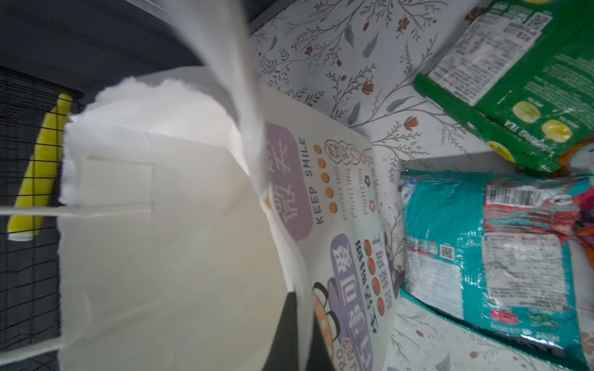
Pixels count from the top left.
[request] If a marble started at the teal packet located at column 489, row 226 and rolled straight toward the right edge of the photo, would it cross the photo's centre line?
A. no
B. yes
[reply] A
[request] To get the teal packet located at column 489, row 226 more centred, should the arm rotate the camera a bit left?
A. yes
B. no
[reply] B
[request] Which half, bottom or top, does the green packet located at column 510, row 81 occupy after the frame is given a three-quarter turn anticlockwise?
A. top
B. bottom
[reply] B
